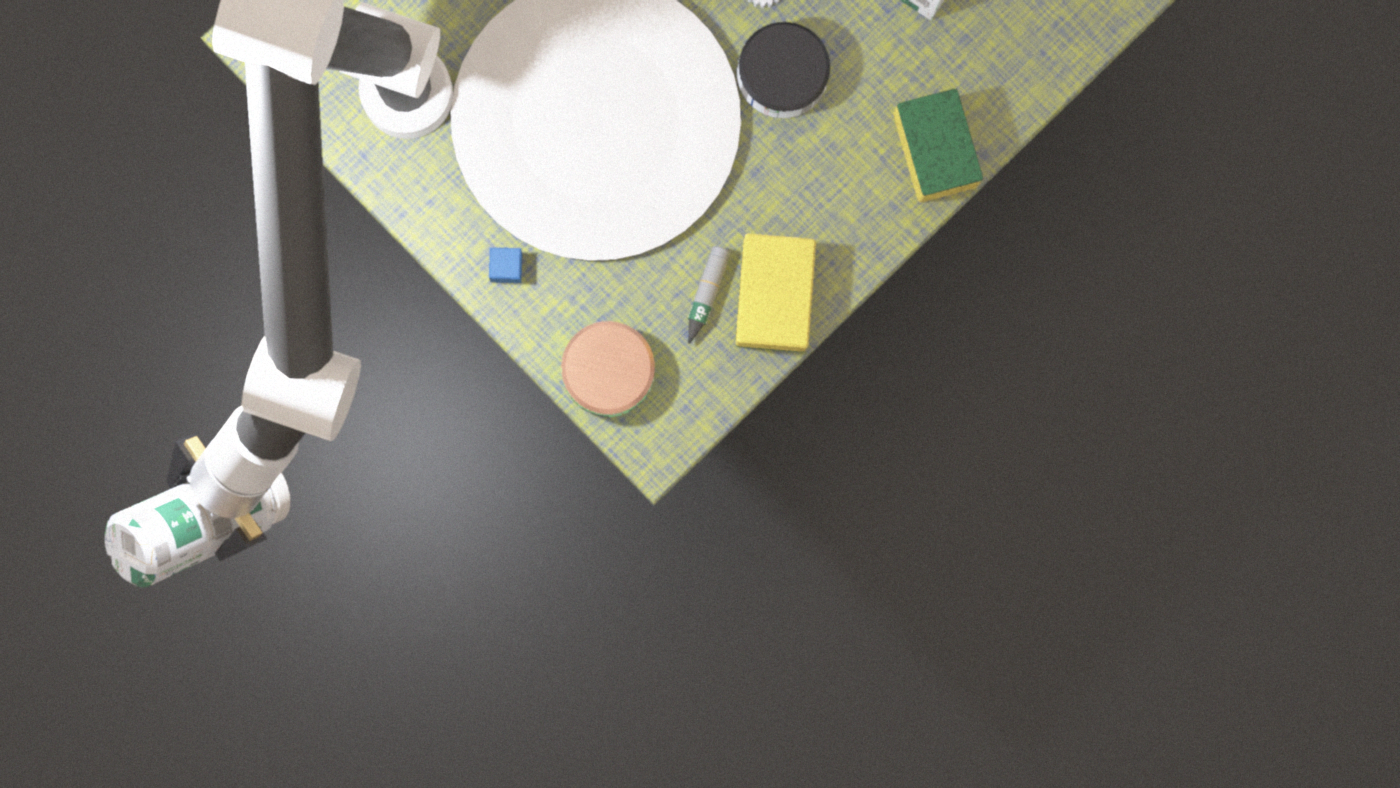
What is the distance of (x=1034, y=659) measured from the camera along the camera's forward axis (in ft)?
9.096

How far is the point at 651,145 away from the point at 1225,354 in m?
0.940

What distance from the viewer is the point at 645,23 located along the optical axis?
7.204 ft

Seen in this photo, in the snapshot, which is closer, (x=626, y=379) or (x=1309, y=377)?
(x=626, y=379)

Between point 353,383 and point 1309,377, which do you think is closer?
point 353,383

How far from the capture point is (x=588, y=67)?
2196 millimetres

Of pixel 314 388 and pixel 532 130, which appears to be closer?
pixel 314 388

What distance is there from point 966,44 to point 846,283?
255 mm

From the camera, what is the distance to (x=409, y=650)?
2754mm

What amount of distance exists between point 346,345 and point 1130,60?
1.005 meters

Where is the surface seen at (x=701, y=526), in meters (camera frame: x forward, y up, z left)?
(2.779, -0.156, -0.002)

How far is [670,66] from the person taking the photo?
2196mm

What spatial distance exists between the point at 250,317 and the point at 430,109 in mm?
717

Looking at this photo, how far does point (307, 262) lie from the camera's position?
65.93 inches

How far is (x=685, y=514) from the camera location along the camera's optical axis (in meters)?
2.780

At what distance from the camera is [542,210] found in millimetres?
2174

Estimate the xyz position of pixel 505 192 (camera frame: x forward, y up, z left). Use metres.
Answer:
(2.173, 0.186, 0.179)
